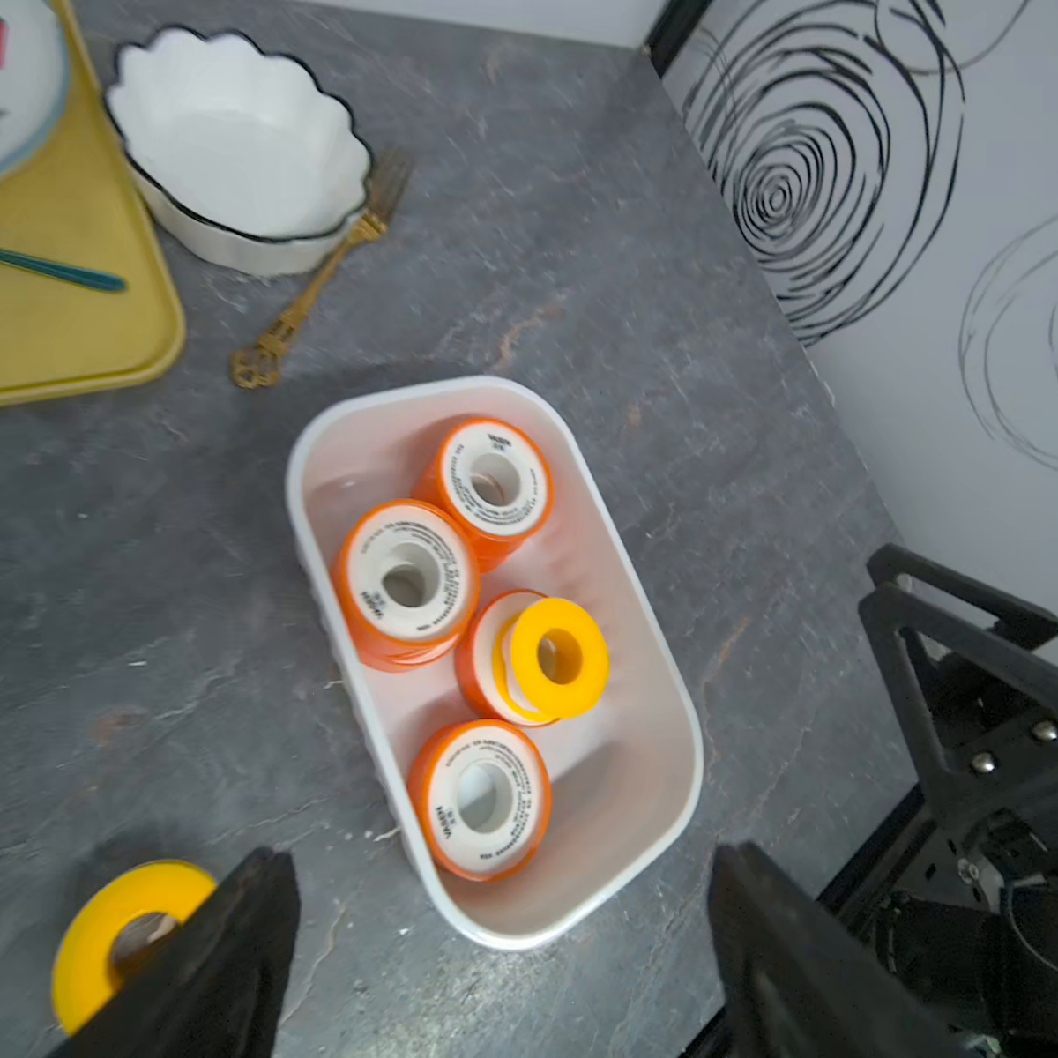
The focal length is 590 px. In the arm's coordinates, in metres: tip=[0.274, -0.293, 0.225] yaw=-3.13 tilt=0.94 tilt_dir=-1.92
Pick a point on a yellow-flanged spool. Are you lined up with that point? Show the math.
Yellow-flanged spool: pixel (163, 887)
Going straight down, the gripper lands at: (297, 816)
Offset right in the picture ~ -0.051 m
Offset up in the picture ~ -0.022 m
Picture right, in the arm's axes = (cos(yaw), sin(yaw)) = (cos(-3.13), sin(-3.13)) = (-1.000, -0.012)
Picture up, in the arm's axes = (-sin(yaw), cos(yaw)) = (0.012, -1.000)
Move = offset right * picture right + offset up * picture up = -0.051 * (-1.000, -0.012) + (-0.022) * (0.012, -1.000) = (0.051, 0.023) m
Target = tip + move = (0.274, -0.293) + (0.051, 0.023) = (0.325, -0.270) m
Distance to move = sqrt(0.051**2 + 0.023**2) = 0.056 m
Lined up (within 0.02 m)? 0.056 >= 0.02, so no
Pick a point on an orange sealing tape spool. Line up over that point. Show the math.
Orange sealing tape spool: pixel (486, 479)
Going straight down, the gripper lands at: (297, 816)
Offset right in the picture ~ 0.075 m
Offset up in the picture ~ 0.162 m
Picture right, in the arm's axes = (cos(yaw), sin(yaw)) = (cos(-3.13), sin(-3.13)) = (-1.000, -0.012)
Picture up, in the arm's axes = (-sin(yaw), cos(yaw)) = (0.012, -1.000)
Move = offset right * picture right + offset up * picture up = 0.075 * (-1.000, -0.012) + 0.162 * (0.012, -1.000) = (-0.073, -0.163) m
Target = tip + move = (0.274, -0.293) + (-0.073, -0.163) = (0.201, -0.456) m
Distance to move = sqrt((-0.073)**2 + (-0.163)**2) = 0.179 m
Lined up to begin with (within 0.02 m)? 0.179 >= 0.02, so no
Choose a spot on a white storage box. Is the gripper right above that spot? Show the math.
White storage box: pixel (622, 755)
Going straight down, the gripper lands at: (297, 816)
Offset right in the picture ~ 0.179 m
Offset up in the picture ~ 0.029 m
Picture right, in the arm's axes = (cos(yaw), sin(yaw)) = (cos(-3.13), sin(-3.13)) = (-1.000, -0.012)
Picture up, in the arm's axes = (-sin(yaw), cos(yaw)) = (0.012, -1.000)
Move = offset right * picture right + offset up * picture up = 0.179 * (-1.000, -0.012) + 0.029 * (0.012, -1.000) = (-0.179, -0.031) m
Target = tip + move = (0.274, -0.293) + (-0.179, -0.031) = (0.095, -0.324) m
Distance to move = sqrt((-0.179)**2 + (-0.031)**2) = 0.182 m
Lined up (within 0.02 m)? 0.182 >= 0.02, so no
